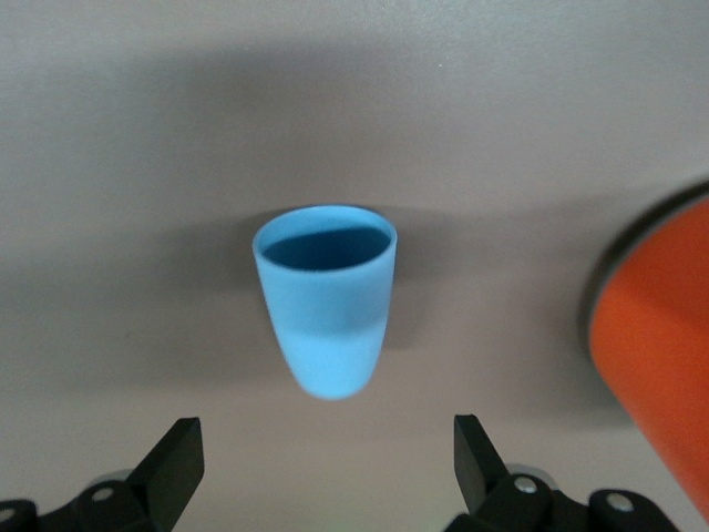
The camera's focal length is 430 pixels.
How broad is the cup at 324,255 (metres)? My estimate is 0.070m.
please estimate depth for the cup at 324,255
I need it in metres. Depth: 0.279m.
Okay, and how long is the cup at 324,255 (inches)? Best guess, 4.7in.
